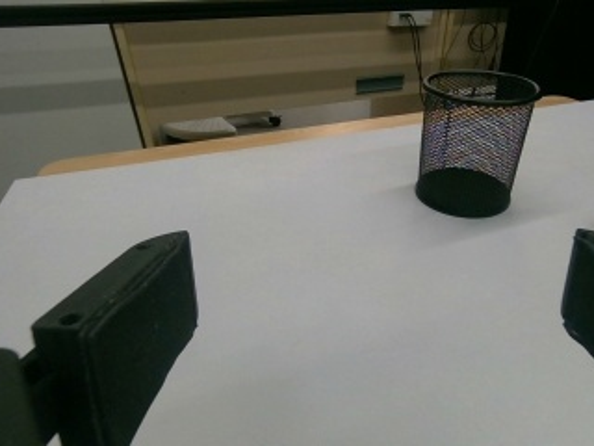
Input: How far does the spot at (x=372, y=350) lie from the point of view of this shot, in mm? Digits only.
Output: 217
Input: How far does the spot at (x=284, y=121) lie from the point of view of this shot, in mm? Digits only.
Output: 2178
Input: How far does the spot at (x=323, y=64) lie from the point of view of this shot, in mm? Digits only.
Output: 1478
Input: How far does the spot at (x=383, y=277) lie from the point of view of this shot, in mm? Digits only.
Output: 265
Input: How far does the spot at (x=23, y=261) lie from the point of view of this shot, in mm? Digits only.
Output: 303
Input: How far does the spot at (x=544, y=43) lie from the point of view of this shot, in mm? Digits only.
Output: 1249
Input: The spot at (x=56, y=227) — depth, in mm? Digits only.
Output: 337
